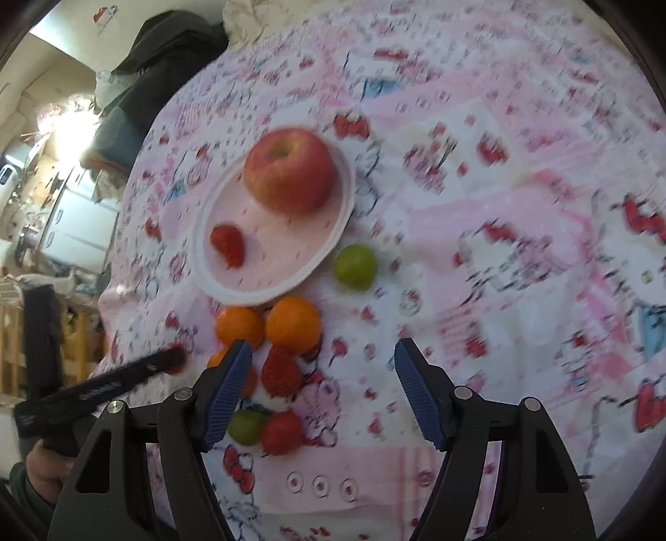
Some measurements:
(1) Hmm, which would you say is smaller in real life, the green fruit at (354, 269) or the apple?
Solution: The green fruit
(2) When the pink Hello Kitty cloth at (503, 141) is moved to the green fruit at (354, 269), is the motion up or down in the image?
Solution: Down
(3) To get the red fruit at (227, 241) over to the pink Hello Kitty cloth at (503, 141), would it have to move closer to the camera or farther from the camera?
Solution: Closer
